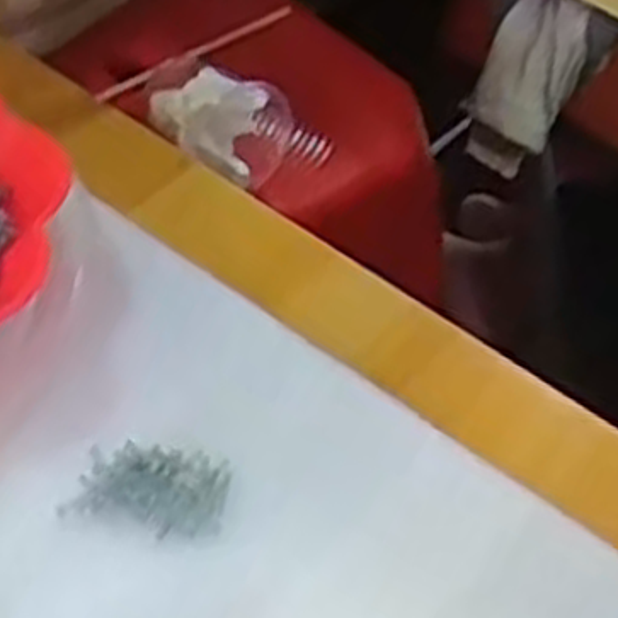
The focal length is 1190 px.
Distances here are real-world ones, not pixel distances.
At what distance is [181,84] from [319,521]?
0.293m

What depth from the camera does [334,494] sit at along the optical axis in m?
0.484

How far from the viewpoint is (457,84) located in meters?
1.283

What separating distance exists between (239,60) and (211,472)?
321 mm

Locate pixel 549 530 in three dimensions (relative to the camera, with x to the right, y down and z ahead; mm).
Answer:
(97, 90, 483)

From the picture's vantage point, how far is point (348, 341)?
1.915 ft

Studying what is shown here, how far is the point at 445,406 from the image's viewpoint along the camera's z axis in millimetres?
567

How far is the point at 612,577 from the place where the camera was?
1.556 ft

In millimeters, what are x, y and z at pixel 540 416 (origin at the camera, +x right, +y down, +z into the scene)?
(105, 50, 552)

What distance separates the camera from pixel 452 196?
3.880 feet

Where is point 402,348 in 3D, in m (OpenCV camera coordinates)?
(0.044, 0.019, 0.572)

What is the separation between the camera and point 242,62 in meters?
0.724

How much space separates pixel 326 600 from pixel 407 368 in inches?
5.95

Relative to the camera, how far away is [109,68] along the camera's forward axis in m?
0.754

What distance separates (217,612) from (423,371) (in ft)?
0.576

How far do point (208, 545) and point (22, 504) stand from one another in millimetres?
78

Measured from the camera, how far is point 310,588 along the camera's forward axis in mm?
456
